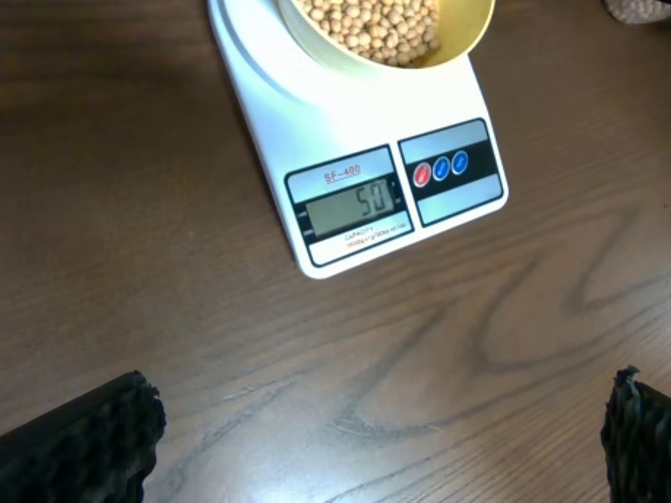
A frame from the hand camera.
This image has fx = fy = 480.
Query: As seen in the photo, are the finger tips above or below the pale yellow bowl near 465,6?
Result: In the photo, the finger tips are below the pale yellow bowl near 465,6.
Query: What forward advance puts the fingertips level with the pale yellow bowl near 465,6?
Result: Something like 22.2 centimetres.
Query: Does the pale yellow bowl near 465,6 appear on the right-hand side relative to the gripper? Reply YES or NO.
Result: YES.
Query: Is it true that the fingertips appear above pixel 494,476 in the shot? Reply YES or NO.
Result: YES.
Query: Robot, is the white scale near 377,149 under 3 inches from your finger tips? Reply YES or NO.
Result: NO.
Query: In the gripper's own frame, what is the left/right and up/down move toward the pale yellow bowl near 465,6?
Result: It's 4.3 centimetres right and 7.3 centimetres up.
